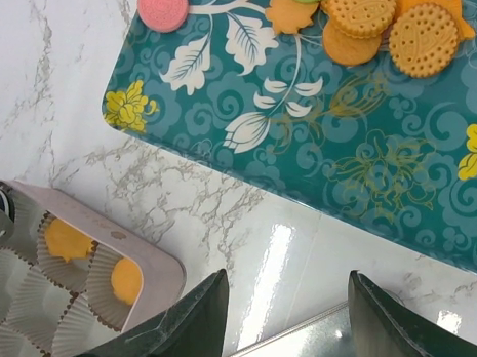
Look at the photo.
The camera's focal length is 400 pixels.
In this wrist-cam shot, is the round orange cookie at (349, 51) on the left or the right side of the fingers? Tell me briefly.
Going by the photo, right.

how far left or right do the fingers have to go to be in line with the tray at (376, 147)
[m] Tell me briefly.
For the tray at (376, 147): 0.068 m to the right.

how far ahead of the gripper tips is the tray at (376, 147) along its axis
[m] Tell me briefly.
0.162 m ahead.

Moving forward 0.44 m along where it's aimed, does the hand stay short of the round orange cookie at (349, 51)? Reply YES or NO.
NO

